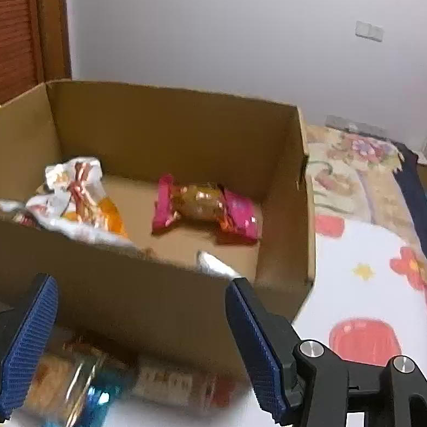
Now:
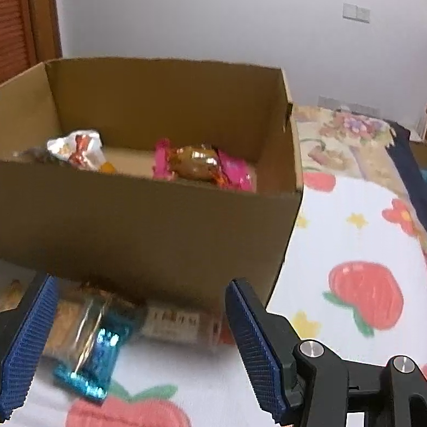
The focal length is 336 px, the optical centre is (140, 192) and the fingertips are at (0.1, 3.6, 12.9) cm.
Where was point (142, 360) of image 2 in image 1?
[132, 420]
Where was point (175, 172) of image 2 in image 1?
[177, 213]
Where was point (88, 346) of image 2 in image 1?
[77, 408]
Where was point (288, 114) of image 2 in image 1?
[303, 167]
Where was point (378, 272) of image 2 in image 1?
[380, 330]
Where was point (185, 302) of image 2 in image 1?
[179, 361]
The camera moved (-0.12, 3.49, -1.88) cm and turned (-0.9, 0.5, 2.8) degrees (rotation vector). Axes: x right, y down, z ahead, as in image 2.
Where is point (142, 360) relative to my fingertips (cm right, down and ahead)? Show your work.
Same point in image 1: (132, 420)
Lens distortion: too large to triangulate
Depth: about 21.3 cm
Right of the camera: about 0.1 cm
Down from the camera: about 11.7 cm
From the fingertips = (right, down, depth) - fingertips = (0.1, 11.7, 21.3) - (0.1, 3.6, 12.9) = (0.0, 8.1, 8.4) cm
If I closed now, would that point be between the fingertips? no
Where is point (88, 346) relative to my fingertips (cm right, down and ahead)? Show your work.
Same point in image 1: (77, 408)
Lens distortion: too large to triangulate
Depth: about 19.3 cm
Right of the camera: about -3.3 cm
Down from the camera: about 9.6 cm
From the fingertips = (right, down, depth) - fingertips = (-3.3, 9.6, 19.3) - (0.1, 3.6, 12.9) = (-3.4, 6.0, 6.4) cm
If I closed now, would that point be between the fingertips? no
